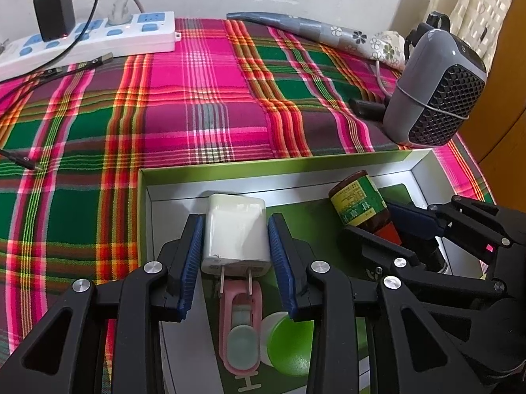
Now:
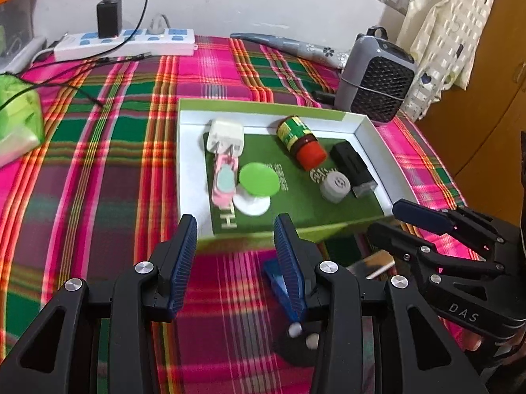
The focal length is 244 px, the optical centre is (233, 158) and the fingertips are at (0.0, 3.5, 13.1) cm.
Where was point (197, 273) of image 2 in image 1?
out of view
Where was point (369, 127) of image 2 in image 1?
[434, 163]
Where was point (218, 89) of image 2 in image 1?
[214, 113]
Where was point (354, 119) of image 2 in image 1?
[417, 156]
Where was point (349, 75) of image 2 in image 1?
[411, 86]
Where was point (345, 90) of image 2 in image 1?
[404, 107]
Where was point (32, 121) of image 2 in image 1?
out of view
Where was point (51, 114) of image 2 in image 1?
out of view
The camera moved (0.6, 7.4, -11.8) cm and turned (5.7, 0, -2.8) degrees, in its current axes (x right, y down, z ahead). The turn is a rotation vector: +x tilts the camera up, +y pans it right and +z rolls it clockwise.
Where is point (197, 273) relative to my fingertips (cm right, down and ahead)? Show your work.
Match in image 1: out of view, so can't triangulate
Estimated depth ≈ 16.0 cm
Right of the camera ≈ -2.6 cm
Down from the camera ≈ 8.3 cm
Offset = (right, down, depth) - fingertips = (-2.6, 8.3, 16.0) - (0.0, 3.5, 13.1) = (-2.6, 4.8, 2.9) cm
Between the fingers? no
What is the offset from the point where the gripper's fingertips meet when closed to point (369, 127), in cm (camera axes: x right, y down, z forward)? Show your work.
Match in image 1: (434, 163)
Lens distortion: too large to triangulate
Estimated depth ≈ 28.0 cm
Right of the camera ≈ 17.8 cm
Down from the camera ≈ -4.0 cm
Offset = (right, down, depth) - fingertips = (17.8, -4.0, 28.0) - (0.0, 3.5, 13.1) = (17.8, -7.5, 14.9) cm
Between the fingers? no
